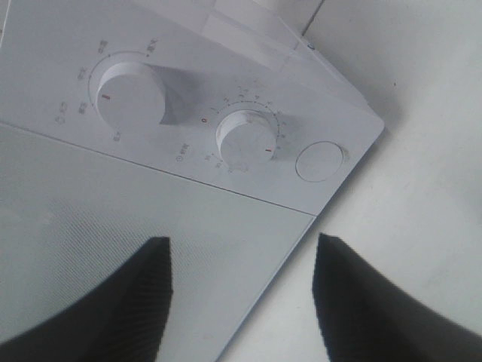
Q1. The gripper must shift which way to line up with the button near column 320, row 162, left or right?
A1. Right, judging by the image.

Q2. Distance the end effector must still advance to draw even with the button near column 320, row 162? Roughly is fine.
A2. About 0.15 meters, forward only.

